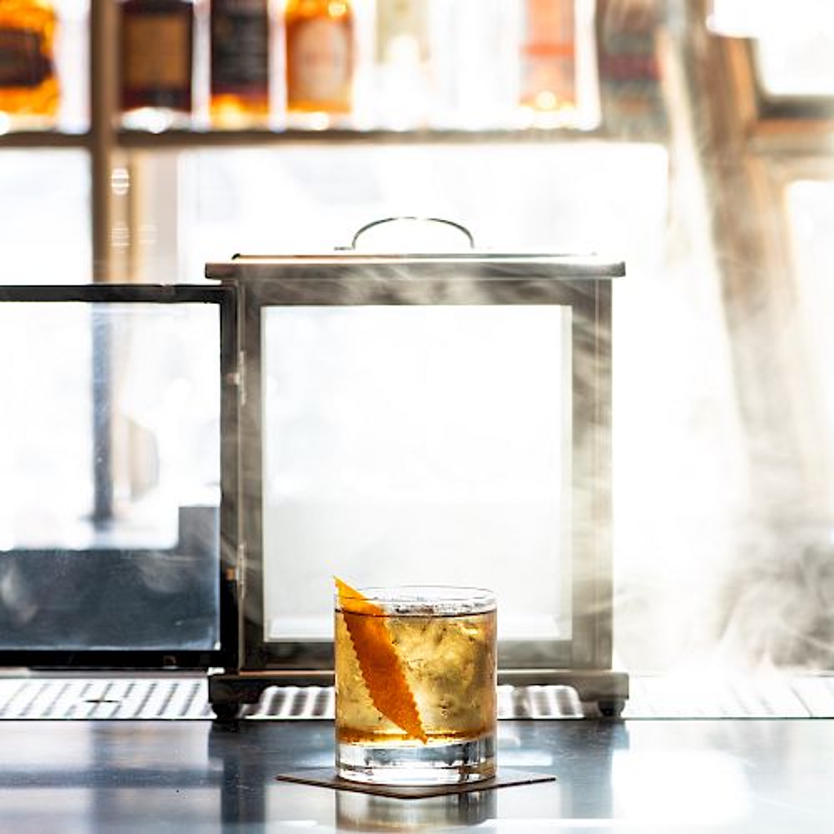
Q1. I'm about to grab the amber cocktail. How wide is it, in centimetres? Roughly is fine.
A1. 8

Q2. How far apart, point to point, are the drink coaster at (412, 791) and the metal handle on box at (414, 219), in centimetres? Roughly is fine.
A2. 44

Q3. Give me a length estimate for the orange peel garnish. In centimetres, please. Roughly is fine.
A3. 9

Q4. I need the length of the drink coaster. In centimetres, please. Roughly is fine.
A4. 14

